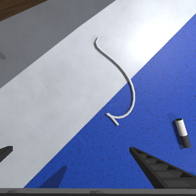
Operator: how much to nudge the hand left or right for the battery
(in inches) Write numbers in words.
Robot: Right: six inches.
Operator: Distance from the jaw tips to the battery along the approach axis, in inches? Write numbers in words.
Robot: Four inches.
